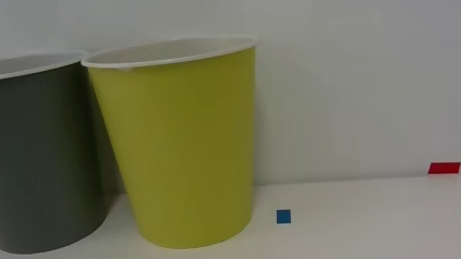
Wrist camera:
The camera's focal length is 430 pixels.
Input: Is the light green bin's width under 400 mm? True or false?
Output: True
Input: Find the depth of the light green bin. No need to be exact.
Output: Approx. 462 mm
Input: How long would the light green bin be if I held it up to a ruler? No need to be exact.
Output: Approx. 286 mm
